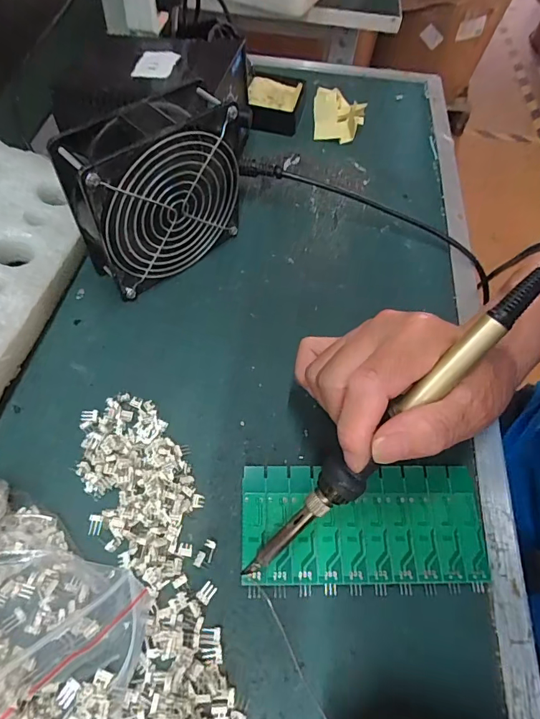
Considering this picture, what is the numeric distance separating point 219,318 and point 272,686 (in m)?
0.231

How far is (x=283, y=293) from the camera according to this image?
1.171 ft

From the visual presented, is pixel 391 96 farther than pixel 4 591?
Yes

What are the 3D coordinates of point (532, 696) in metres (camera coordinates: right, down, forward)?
(0.133, 0.170, 0.234)

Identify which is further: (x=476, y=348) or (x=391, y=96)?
(x=391, y=96)

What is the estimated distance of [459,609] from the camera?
0.825 feet

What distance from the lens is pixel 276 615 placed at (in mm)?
244

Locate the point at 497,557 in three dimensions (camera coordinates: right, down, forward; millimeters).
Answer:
(133, 115, 265)

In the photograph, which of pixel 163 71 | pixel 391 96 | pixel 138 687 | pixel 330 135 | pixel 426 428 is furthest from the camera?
pixel 391 96

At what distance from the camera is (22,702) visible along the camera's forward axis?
212 millimetres

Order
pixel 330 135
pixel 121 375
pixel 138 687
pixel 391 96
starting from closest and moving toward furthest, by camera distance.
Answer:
pixel 138 687 → pixel 121 375 → pixel 330 135 → pixel 391 96

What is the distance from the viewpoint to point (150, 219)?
296mm

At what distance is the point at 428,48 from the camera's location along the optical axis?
1.503m

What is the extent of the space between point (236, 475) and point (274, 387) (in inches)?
2.65

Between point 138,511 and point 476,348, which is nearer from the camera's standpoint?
point 476,348

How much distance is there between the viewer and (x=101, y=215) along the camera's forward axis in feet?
0.886

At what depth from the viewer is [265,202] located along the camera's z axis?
1.335 feet

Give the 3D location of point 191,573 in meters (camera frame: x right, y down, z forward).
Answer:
(-0.044, 0.118, 0.248)

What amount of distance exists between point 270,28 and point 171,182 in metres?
0.574

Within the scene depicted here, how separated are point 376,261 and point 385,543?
0.231 metres

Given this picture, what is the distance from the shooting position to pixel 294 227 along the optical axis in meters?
0.393

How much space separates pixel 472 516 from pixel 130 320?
0.874ft

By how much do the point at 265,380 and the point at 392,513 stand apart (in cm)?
11.9
